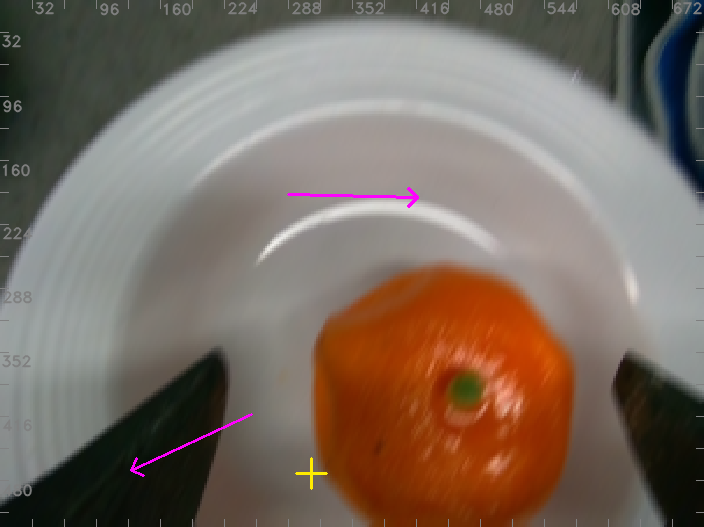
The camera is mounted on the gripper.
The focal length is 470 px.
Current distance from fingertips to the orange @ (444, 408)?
around 0.4 inches
